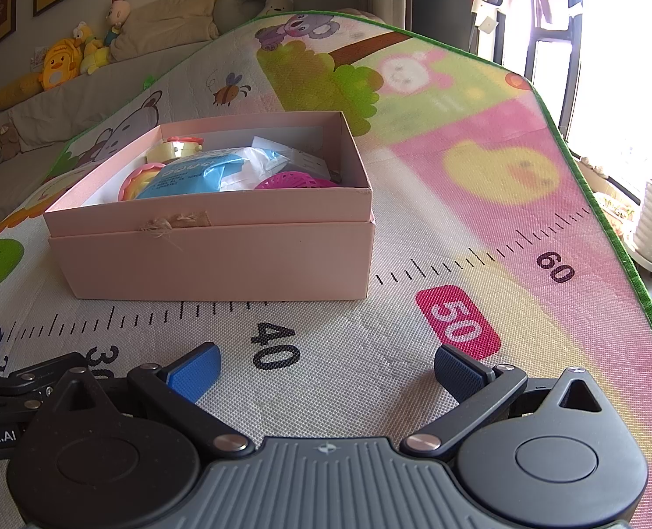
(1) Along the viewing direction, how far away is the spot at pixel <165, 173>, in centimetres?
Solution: approx. 19.1 cm
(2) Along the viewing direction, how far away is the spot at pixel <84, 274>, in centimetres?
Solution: approx. 16.5 cm
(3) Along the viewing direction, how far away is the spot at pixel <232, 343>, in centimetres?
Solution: approx. 15.9 cm
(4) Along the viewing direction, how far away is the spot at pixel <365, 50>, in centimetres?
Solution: approx. 42.7 cm
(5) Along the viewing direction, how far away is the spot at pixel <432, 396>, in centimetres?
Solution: approx. 13.4 cm
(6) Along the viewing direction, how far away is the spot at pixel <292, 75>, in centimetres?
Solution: approx. 45.4 cm
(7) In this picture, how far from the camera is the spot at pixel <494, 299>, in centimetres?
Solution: approx. 18.2 cm
